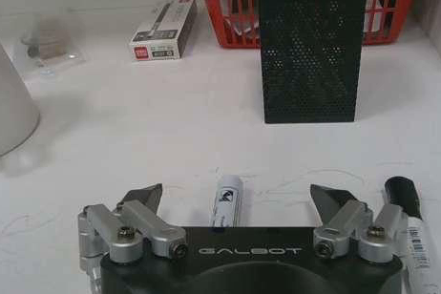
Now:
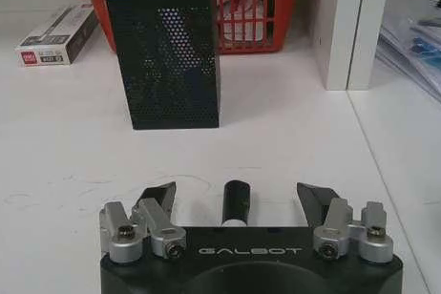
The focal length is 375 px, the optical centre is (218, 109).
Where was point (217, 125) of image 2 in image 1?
[352, 119]
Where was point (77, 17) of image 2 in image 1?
[179, 12]
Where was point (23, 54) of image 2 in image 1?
[136, 49]
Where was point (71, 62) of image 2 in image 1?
[180, 56]
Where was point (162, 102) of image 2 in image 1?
[299, 96]
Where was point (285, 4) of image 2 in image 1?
out of view
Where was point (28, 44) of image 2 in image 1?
[139, 39]
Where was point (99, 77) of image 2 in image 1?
[214, 71]
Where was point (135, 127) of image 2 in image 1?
[266, 121]
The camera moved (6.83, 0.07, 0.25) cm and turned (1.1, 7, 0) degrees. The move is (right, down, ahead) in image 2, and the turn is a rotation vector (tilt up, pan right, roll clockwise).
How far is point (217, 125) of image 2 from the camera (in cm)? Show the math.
Same point in image 1: (352, 119)
Lens distortion: small
Corrected for the turn = (352, 119) rotated by (-1.1, -7, 0) degrees = (302, 126)
Shift in x = 302 − 217 = 85 px
Pixels from centre = 302 − 218 = 84 px
Depth = (focal length × move right − pixels from centre × move ahead) ÷ shift = (375 × 6.83 − 84 × 0.25) ÷ 85 = (2561.25 − 21) ÷ 85 = 2540.25 ÷ 85 = 29.9 cm
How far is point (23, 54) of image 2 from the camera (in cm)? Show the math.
Same point in image 1: (136, 49)
Lens distortion: small
Corrected for the turn = (136, 49) rotated by (-1.1, -7, 0) degrees = (87, 54)
Shift in x = 87 − 23 = 64 px
Pixels from centre = 87 − 218 = -131 px
Depth = (focal length × move right − pixels from centre × move ahead) ÷ shift = (375 × 6.83 − (-131) × 0.25) ÷ 64 = (2561.25 − (-32.75)) ÷ 64 = 2594 ÷ 64 = 40.5 cm
